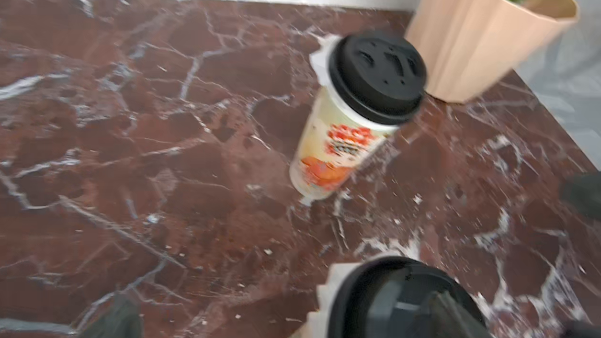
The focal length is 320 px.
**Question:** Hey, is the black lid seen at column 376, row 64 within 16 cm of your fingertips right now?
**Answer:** No

